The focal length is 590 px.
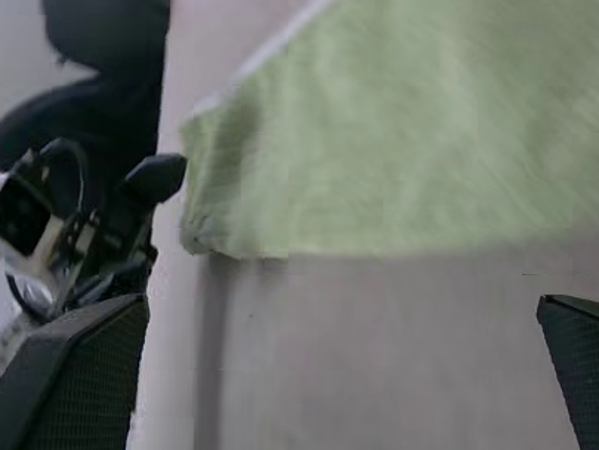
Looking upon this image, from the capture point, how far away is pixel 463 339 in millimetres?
196

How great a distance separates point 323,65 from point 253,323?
0.16 m

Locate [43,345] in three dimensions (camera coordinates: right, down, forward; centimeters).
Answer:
(-3.3, 1.6, 7.3)

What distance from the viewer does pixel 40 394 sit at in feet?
0.20

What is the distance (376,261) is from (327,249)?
0.100ft

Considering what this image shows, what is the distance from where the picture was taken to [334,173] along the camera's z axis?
264 millimetres

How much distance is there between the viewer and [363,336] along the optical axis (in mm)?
245

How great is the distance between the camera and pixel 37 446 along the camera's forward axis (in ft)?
0.19

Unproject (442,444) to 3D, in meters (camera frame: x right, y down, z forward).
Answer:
(0.049, 0.075, 0.195)

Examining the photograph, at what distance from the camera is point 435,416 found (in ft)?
0.66

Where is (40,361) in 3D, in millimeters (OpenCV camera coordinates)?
(-31, 17, 68)

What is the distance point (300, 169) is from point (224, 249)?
11.5 cm

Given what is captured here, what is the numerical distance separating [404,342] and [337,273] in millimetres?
56

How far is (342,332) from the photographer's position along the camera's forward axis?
0.26 metres

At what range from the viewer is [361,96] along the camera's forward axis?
0.831 ft

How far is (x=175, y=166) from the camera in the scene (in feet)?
1.18

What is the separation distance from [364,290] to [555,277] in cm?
10.0
